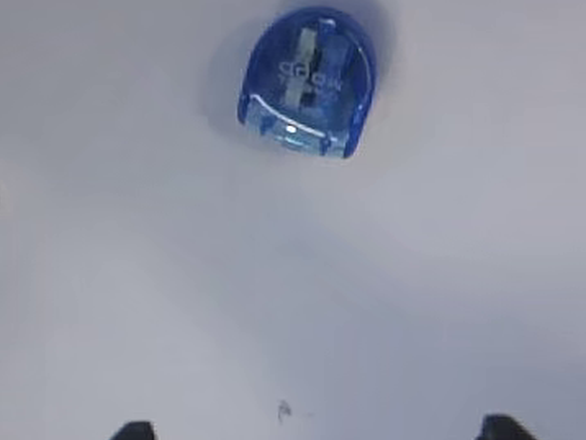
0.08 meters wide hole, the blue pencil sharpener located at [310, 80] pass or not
Yep.
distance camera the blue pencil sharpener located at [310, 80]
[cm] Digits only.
22.2
